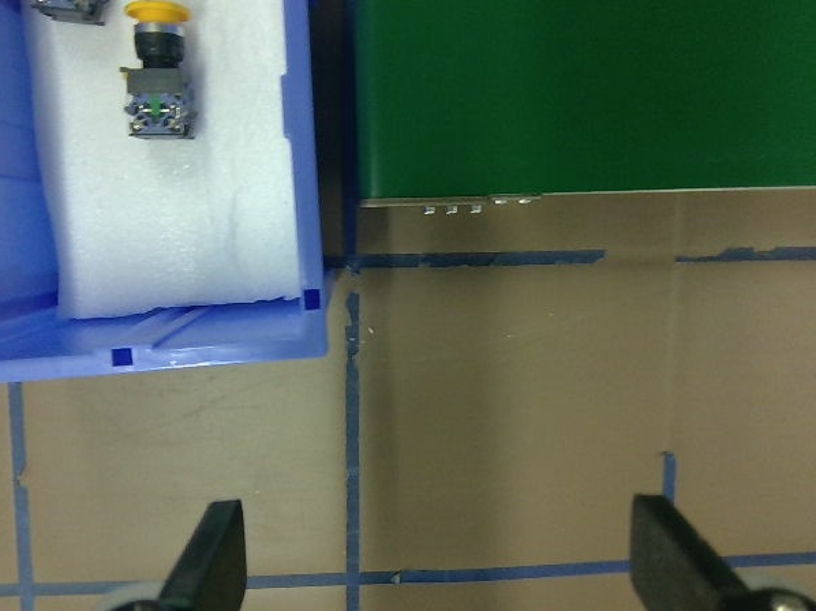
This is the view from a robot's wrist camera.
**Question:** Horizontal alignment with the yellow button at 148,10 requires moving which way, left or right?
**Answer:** left

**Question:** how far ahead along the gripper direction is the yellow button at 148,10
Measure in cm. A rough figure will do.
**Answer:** 25cm

